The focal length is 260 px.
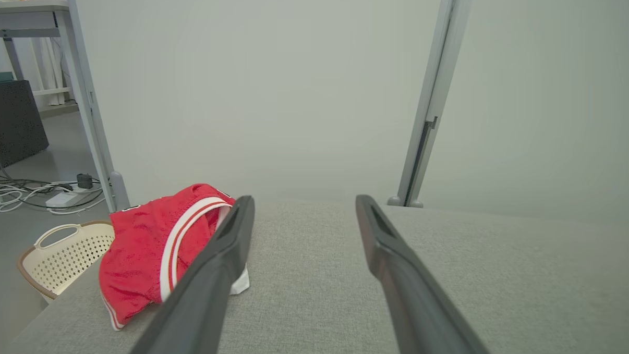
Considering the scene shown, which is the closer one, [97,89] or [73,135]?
[97,89]

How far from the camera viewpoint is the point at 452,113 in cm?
71.2

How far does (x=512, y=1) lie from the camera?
0.598m

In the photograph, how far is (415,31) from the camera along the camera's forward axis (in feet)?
2.139

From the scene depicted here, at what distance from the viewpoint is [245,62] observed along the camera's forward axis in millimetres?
707

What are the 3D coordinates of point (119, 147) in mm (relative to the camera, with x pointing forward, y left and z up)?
(836, 653, 100)

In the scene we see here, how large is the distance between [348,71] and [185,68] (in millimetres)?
458

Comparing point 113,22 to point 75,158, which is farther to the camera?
point 75,158

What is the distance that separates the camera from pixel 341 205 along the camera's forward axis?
0.510 meters

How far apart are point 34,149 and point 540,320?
8.418 ft

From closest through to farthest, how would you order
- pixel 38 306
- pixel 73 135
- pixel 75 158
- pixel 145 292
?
1. pixel 145 292
2. pixel 38 306
3. pixel 75 158
4. pixel 73 135

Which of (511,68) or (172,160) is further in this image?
(172,160)

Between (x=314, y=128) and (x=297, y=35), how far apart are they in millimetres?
250

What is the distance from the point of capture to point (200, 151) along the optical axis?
32.37 inches

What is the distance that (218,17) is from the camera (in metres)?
0.668

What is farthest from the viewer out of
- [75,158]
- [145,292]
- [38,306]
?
[75,158]

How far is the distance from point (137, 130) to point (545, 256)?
1051 mm

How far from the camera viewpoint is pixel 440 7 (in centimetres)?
62.7

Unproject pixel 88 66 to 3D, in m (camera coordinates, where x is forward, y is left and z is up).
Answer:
(0.734, 0.672, 0.331)

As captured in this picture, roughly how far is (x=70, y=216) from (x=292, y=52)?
116.7 centimetres

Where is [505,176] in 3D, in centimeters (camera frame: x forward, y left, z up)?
(76.9, -57.7, 0.1)

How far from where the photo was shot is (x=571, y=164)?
2.414 ft

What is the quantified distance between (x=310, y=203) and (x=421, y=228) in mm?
209
